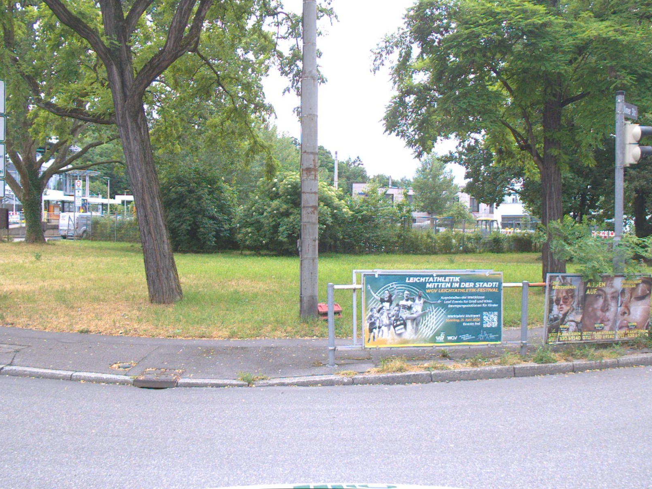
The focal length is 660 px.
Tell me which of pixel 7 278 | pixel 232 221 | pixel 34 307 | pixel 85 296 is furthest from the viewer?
pixel 232 221

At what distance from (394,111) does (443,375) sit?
8893 mm

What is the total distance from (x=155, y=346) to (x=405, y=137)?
9328 millimetres

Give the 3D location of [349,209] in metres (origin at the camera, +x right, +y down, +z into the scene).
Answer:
(1.20, -1.68, 33.48)

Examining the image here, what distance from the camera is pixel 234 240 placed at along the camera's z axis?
112 ft

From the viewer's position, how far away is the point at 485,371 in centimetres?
801

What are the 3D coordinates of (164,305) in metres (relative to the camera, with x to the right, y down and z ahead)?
(-3.01, 1.09, 12.15)

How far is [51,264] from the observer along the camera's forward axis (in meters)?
20.4

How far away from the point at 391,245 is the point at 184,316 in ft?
79.6

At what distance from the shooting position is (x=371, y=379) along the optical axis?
7733 mm

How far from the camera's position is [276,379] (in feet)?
25.5

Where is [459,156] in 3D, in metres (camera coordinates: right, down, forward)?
(6.58, -4.14, 32.70)

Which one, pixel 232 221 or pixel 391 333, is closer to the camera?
pixel 391 333

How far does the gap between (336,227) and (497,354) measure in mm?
21817

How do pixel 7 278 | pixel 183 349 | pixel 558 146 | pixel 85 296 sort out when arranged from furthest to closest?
pixel 7 278 → pixel 558 146 → pixel 85 296 → pixel 183 349

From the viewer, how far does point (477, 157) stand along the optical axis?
30251mm

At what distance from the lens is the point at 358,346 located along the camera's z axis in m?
8.26

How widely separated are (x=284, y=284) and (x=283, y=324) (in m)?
5.86

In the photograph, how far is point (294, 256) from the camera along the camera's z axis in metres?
29.0

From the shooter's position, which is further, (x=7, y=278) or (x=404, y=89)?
(x=7, y=278)

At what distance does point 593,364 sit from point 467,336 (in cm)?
163

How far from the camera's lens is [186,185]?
32.4 m
